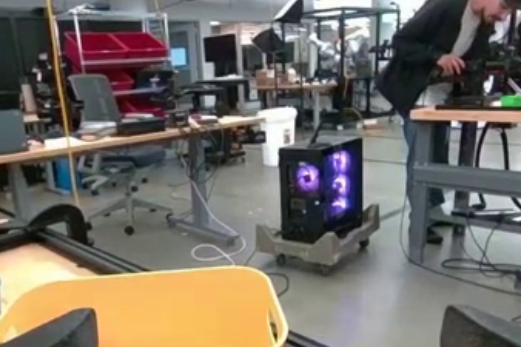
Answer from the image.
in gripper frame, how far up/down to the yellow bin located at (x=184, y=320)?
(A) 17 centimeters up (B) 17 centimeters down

B

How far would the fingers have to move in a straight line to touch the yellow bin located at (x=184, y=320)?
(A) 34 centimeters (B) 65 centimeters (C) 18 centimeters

A

